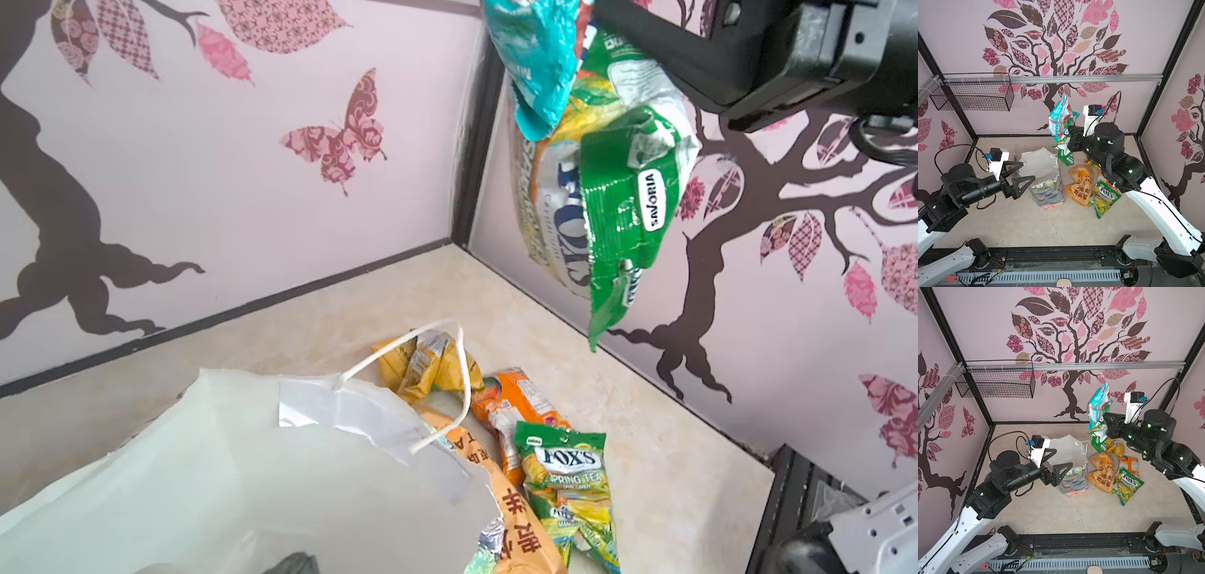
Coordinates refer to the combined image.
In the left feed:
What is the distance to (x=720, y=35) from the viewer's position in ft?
0.559

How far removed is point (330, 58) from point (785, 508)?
0.862 m

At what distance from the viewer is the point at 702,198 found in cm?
66.8

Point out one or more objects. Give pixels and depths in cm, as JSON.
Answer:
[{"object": "green packet", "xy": [628, 206], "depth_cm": 17.0}]

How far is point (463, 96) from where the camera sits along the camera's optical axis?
0.896 metres

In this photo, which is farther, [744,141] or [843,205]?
[744,141]

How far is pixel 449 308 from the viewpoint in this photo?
81.0 centimetres

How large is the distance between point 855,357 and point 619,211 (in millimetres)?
649

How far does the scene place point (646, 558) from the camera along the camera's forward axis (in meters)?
0.495

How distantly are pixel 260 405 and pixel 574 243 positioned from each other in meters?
0.221

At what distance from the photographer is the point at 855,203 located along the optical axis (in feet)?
1.740

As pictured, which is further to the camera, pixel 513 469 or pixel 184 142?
pixel 184 142

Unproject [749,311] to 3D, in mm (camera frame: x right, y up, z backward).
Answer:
(453, -34, -657)

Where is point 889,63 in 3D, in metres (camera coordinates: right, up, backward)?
(0.160, 0.078, -0.151)

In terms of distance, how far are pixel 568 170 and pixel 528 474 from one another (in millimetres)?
425

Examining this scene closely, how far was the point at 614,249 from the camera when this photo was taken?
0.175 metres

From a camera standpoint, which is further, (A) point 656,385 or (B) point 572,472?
(A) point 656,385

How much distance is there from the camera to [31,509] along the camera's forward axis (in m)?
0.242
